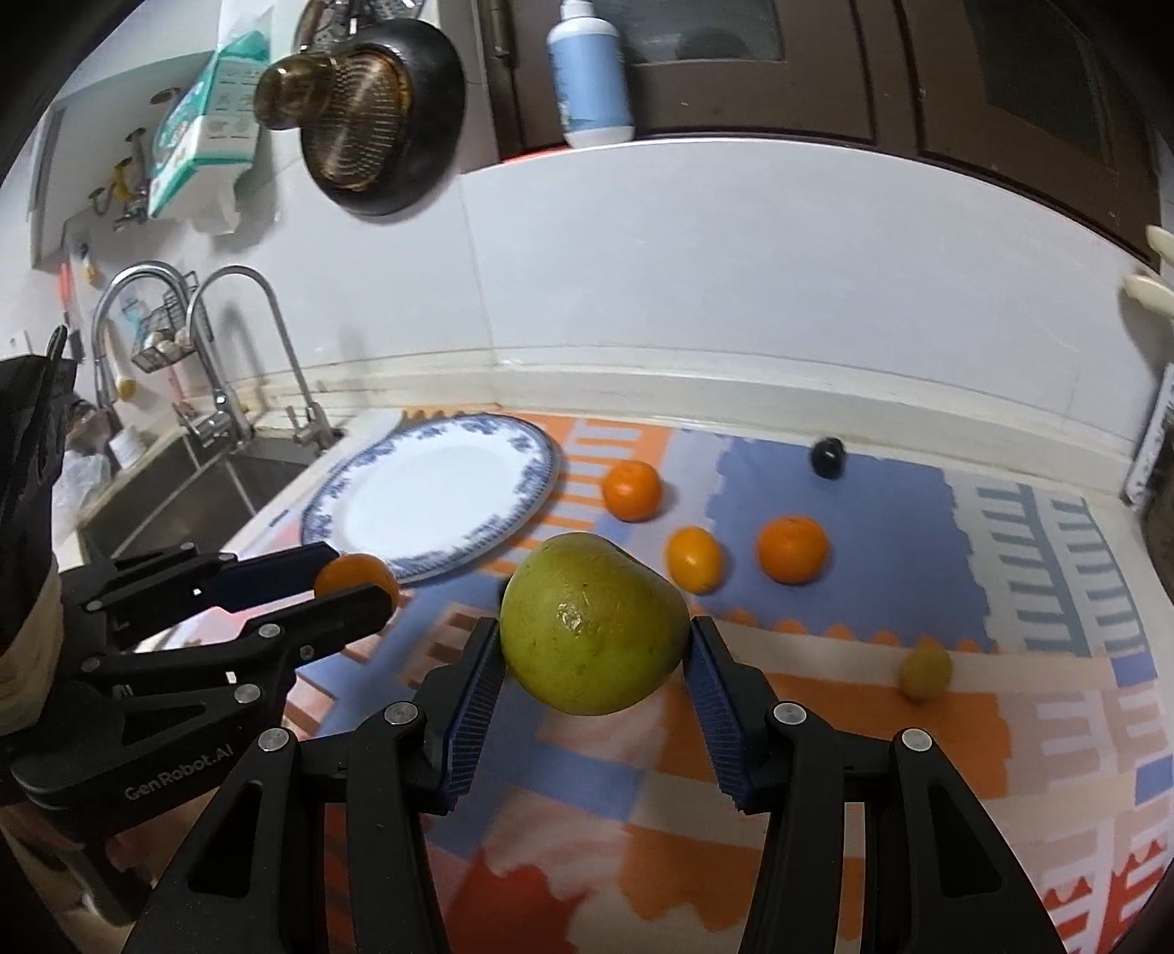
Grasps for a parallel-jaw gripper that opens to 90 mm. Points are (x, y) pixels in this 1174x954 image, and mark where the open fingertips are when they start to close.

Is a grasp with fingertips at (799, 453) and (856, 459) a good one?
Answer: No

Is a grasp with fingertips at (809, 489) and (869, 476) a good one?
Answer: No

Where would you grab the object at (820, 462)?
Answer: [[794, 470], [856, 461]]

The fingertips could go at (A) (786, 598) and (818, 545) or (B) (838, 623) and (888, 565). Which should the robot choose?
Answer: A

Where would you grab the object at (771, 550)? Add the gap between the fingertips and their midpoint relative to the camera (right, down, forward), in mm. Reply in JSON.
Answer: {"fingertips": [[756, 531], [840, 572]], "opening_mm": 58, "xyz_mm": [119, 27, 244]}

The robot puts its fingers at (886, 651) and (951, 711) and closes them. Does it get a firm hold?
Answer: Yes

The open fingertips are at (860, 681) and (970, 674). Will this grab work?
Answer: Yes

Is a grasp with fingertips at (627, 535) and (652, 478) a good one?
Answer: Yes

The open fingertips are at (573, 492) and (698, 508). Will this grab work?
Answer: Yes

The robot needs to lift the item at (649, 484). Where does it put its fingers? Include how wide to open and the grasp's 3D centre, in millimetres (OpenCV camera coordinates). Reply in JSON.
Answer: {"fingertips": [[594, 498], [671, 508]], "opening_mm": 51, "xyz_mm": [25, -1, 295]}

